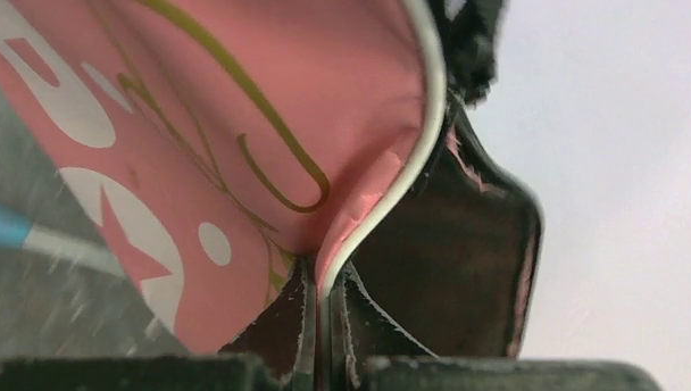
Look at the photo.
camera range to the spot at pixel (155, 333) (cm)	32.5
greater camera distance (the spot at pixel (639, 66), the spot at pixel (484, 105))	spot at pixel (484, 105)
estimated depth of the spot at pixel (560, 182) (cm)	55.8
the spot at pixel (597, 42) minus the spot at pixel (94, 346) depth (cm)	26.8
the spot at pixel (684, 369) distance to camera (cm)	47.3
3D distance between the spot at pixel (684, 369) and the spot at pixel (484, 105) (cm)	35.1
the spot at pixel (560, 182)–the spot at pixel (597, 42) distance (cm)	16.1
